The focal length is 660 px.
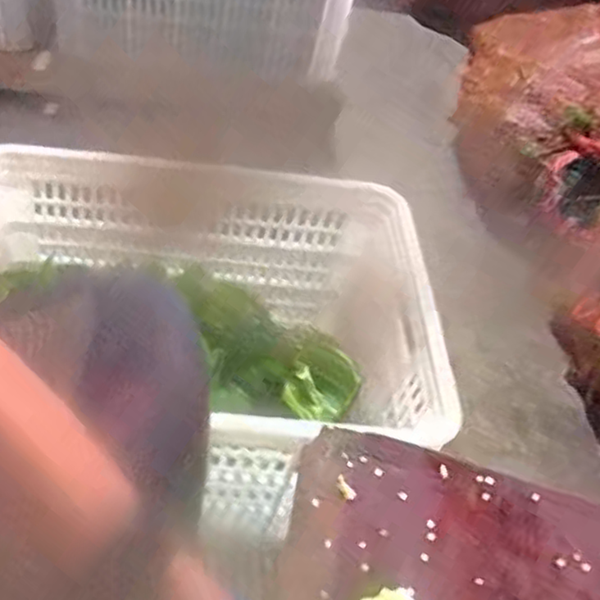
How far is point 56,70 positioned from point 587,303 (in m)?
0.94

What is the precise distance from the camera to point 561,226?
117.9 cm

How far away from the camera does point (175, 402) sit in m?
0.38

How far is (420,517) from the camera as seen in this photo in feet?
1.53

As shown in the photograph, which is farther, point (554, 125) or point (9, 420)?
point (554, 125)

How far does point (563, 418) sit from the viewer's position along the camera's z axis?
1.04 metres

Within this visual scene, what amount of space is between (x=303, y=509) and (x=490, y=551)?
124 mm

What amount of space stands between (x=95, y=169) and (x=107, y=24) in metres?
0.42

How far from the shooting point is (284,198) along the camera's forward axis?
0.83 m

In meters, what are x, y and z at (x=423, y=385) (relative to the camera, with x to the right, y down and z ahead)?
(0.118, 0.084, 0.686)

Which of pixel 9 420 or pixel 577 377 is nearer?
pixel 9 420

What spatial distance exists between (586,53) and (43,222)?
1.03m

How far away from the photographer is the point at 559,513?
0.49m

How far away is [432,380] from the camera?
0.68 metres

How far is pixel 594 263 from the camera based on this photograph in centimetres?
108.1

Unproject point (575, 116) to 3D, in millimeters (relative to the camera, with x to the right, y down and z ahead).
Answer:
(455, -311, 1184)

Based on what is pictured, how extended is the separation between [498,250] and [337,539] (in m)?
0.89

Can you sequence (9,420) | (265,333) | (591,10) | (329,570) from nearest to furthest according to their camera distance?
(9,420), (329,570), (265,333), (591,10)

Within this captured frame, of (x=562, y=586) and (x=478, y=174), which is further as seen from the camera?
(x=478, y=174)

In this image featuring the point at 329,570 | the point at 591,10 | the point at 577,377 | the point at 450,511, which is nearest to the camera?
the point at 329,570

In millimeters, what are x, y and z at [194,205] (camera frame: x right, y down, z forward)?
(-134, -120, 814)

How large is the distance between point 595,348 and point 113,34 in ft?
2.96

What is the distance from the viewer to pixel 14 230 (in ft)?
2.66
